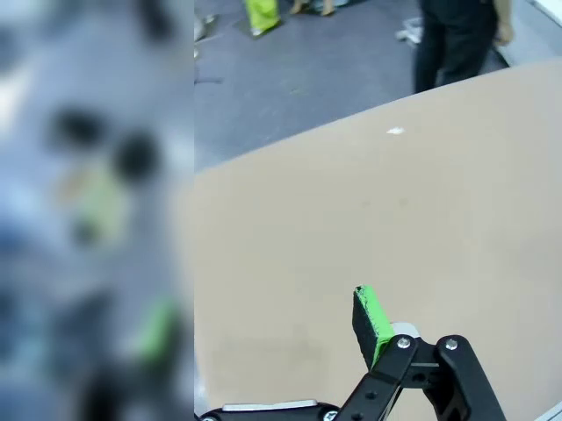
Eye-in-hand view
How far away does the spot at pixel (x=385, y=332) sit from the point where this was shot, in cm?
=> 10.3 centimeters
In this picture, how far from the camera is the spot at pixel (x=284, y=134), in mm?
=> 1766 millimeters
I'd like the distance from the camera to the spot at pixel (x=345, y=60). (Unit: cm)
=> 191.5 centimeters
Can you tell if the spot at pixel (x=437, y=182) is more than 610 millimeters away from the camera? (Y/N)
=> N
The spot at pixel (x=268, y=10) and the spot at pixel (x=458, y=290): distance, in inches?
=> 99.0 inches
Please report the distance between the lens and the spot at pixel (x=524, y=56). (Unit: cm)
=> 124.0 centimeters
